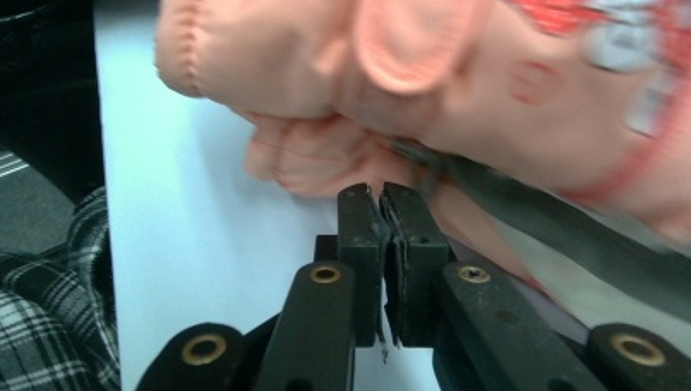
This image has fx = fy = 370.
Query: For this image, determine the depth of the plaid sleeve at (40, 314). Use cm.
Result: 20.4
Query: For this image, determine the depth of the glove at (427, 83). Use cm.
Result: 9.9
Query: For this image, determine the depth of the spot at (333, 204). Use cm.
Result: 15.4
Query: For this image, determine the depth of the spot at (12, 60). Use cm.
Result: 27.8
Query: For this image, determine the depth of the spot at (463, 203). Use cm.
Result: 13.8
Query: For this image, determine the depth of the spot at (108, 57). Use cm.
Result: 21.0
